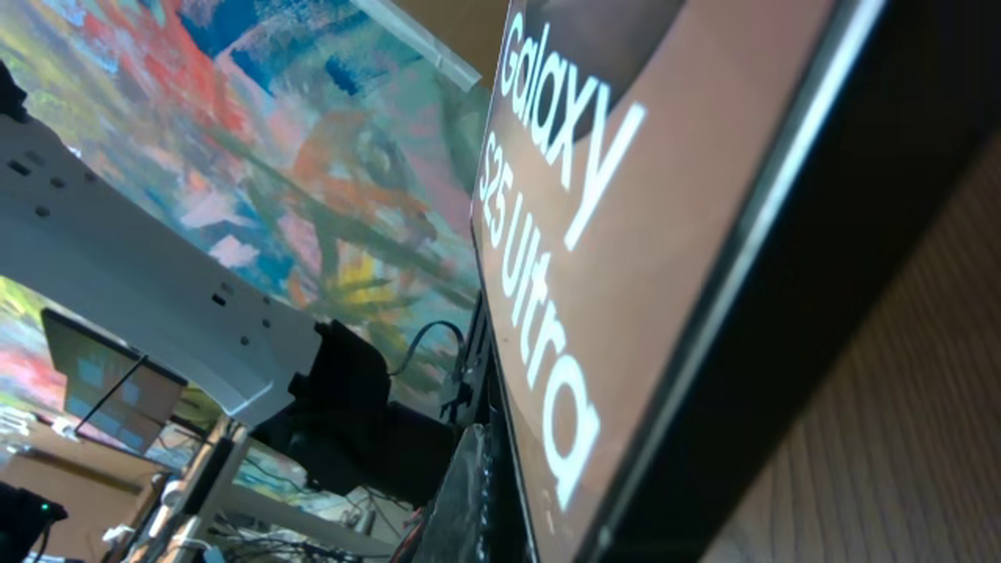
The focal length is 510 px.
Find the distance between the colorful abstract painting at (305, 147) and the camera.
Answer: ~95.9 cm
